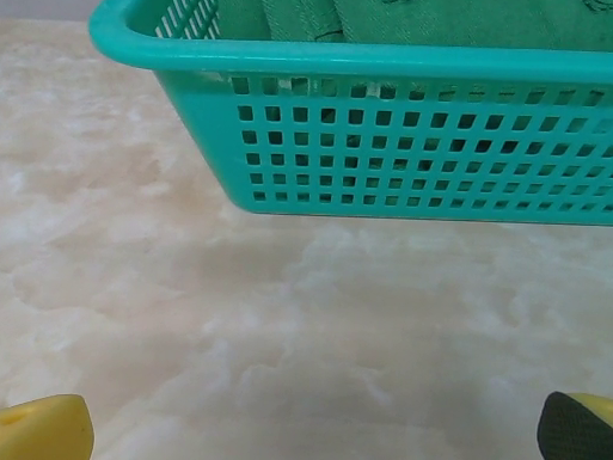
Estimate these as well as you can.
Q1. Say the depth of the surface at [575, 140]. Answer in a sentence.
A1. By my estimate, the surface at [575, 140] is 18.3 cm from the camera.

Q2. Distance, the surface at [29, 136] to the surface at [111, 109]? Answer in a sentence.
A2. A straight line from the surface at [29, 136] to the surface at [111, 109] would be 5.3 cm long.

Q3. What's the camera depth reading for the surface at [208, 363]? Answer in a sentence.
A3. From where the picture was taken, the surface at [208, 363] is about 19.0 cm away.

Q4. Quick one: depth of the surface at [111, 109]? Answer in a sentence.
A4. The camera sees the surface at [111, 109] at a depth of 31.9 cm.

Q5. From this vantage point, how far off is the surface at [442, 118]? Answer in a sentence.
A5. The surface at [442, 118] is at a depth of 18.0 cm.

